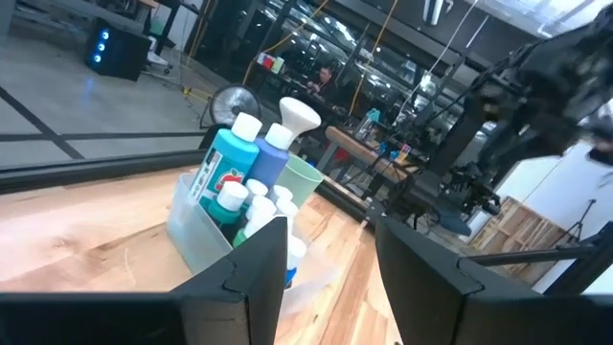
What's the sideways correction so the jaws line up with the cap at column 247, row 125? (in metres) A rough figure will do.
0.08 to the left
What's the sideways correction so the jaws line up with the bottle at column 233, row 152? (in metres) A rough figure will do.
0.09 to the left
How far forward must the end effector still travel before its fingertips come level with the bottle at column 233, row 152? (in metres) A rough figure will do. Digits only.
0.22
